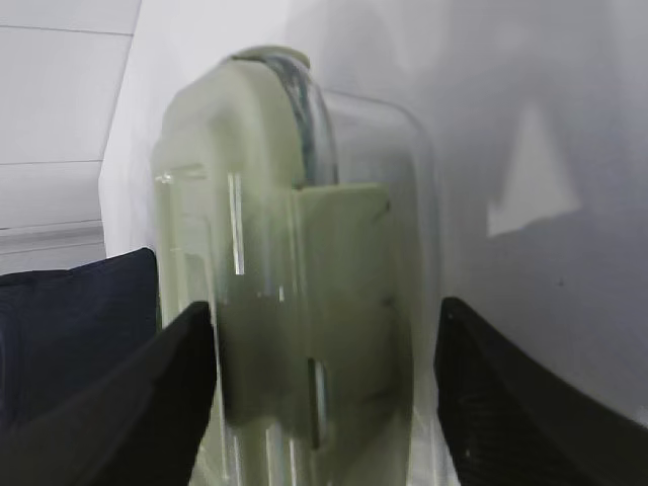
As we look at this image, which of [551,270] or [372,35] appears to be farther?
[372,35]

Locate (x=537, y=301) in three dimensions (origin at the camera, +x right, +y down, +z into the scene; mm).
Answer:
(48, 17, 114)

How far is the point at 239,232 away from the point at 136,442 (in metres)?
0.044

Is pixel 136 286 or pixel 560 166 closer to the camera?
pixel 560 166

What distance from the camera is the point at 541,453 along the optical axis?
6.5cm

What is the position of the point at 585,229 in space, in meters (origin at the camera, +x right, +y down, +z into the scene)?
(0.053, 0.001, 0.102)

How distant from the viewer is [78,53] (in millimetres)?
518

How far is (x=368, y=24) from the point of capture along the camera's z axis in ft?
0.523

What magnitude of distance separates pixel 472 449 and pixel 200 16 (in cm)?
28.9

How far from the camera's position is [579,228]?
10.3cm

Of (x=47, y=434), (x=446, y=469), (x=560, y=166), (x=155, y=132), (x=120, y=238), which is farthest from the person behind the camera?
(x=120, y=238)

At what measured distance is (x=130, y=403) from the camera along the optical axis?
75 mm

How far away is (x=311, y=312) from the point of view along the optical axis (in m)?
0.098

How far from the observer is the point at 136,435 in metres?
0.072

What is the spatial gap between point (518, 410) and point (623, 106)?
5.9 centimetres

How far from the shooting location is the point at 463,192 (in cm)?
13.0

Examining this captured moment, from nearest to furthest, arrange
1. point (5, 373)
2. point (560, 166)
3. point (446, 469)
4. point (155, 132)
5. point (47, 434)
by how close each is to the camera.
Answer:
point (47, 434)
point (560, 166)
point (446, 469)
point (5, 373)
point (155, 132)

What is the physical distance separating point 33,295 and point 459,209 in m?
0.429

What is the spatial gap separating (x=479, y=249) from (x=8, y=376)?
1.079 ft

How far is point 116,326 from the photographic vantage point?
0.424 m

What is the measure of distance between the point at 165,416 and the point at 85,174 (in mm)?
895

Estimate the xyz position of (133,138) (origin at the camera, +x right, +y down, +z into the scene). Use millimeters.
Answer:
(-216, -97, 558)

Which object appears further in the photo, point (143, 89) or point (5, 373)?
point (143, 89)
